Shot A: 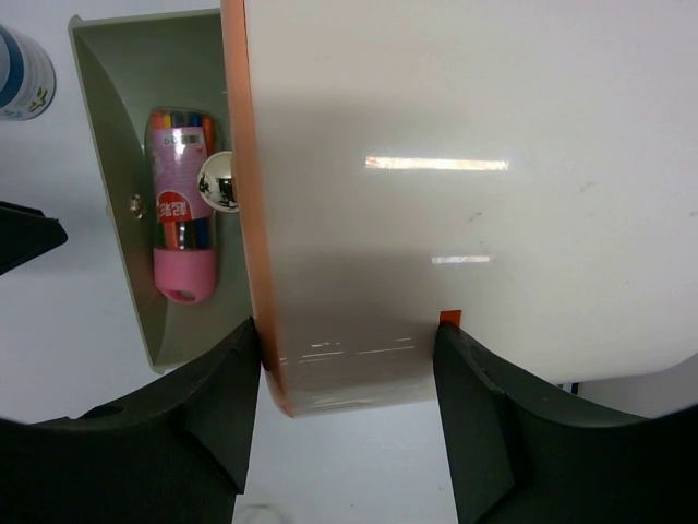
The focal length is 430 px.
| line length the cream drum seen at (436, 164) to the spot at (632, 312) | 3 inches. |
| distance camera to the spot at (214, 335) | 13 inches. |
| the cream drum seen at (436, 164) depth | 4 inches. |
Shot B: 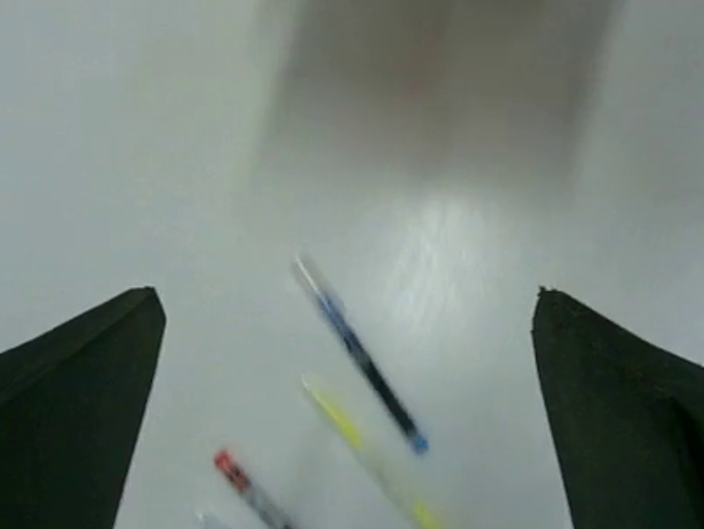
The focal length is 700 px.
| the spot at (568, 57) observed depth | 18 inches. |
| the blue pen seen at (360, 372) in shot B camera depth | 17 inches. |
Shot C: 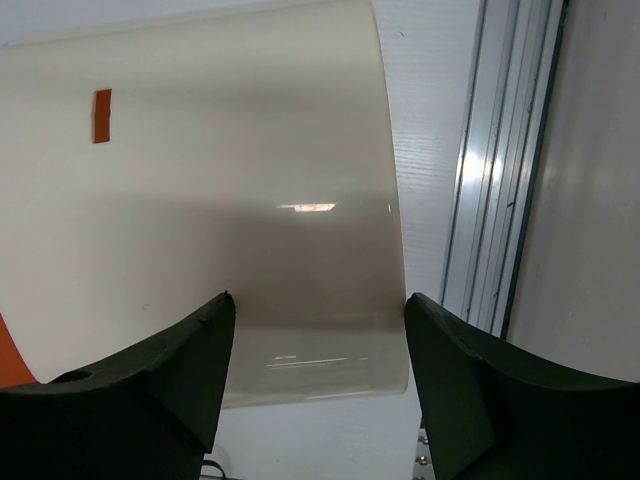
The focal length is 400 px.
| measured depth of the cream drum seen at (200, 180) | 6 inches. |
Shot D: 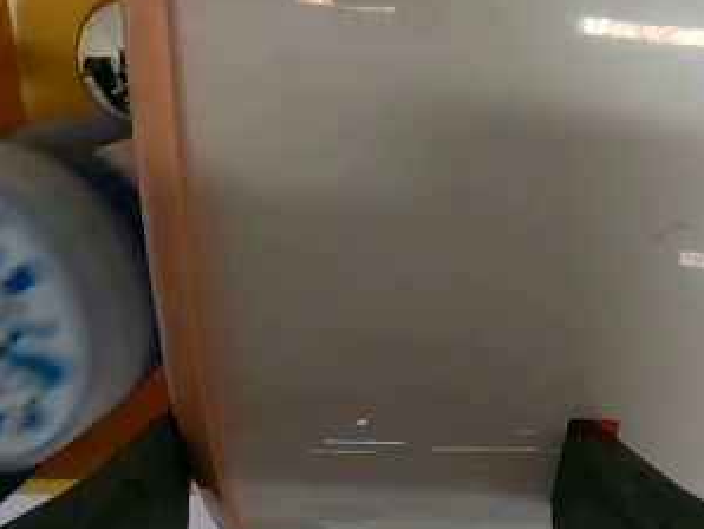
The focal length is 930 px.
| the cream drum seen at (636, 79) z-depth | 4 inches. |
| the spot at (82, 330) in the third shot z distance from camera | 6 inches. |
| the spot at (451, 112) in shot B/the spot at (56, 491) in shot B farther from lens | The spot at (451, 112) in shot B. |
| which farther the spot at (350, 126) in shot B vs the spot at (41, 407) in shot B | The spot at (350, 126) in shot B. |
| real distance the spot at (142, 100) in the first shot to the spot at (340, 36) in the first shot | 9 inches. |
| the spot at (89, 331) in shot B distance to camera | 5 inches. |
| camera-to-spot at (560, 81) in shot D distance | 4 inches. |
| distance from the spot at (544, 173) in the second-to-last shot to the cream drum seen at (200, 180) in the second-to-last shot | 15 inches. |
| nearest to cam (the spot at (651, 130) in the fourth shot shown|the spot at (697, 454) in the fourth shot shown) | The spot at (651, 130) in the fourth shot shown. |
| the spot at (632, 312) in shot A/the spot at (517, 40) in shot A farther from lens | The spot at (632, 312) in shot A. |
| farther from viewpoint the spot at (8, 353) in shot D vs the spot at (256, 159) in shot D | The spot at (8, 353) in shot D. |
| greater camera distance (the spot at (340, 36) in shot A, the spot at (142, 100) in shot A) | The spot at (142, 100) in shot A. |
